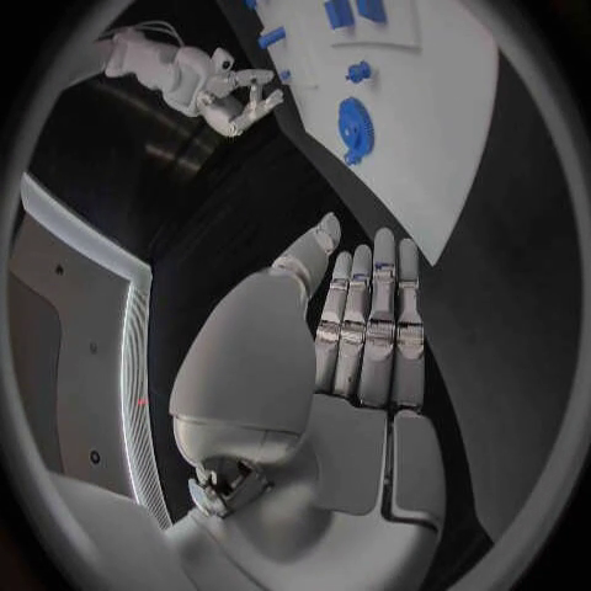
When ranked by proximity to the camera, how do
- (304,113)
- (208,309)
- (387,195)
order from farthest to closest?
(208,309) → (304,113) → (387,195)

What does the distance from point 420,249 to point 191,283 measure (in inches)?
48.18

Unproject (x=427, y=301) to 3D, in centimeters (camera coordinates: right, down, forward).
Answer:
(21.0, 0.7, 21.8)

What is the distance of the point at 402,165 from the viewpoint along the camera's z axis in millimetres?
137

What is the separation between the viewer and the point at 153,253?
123.6 cm

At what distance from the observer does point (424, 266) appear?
7.74 inches

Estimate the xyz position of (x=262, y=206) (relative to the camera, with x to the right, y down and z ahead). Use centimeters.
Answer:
(-20.5, -42.7, 92.6)

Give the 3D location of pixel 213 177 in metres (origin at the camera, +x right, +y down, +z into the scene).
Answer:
(-0.646, -0.728, 1.068)

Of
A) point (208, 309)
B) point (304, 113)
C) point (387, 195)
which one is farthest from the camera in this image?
point (208, 309)

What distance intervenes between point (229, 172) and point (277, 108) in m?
0.797

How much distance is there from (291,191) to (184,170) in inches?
33.29

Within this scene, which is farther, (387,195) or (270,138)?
(270,138)

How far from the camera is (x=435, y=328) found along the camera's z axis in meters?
0.222

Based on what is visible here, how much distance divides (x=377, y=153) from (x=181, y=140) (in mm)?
1291

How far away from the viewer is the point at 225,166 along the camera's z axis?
3.452ft

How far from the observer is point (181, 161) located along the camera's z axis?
87.7 centimetres

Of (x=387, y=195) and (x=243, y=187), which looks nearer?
(x=387, y=195)

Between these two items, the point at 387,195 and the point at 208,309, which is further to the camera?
the point at 208,309

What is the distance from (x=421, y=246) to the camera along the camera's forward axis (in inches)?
6.74

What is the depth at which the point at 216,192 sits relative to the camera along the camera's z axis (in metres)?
1.141

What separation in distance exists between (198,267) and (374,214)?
1107 mm

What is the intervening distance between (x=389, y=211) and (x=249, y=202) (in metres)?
0.955

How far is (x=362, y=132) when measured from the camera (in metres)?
0.150
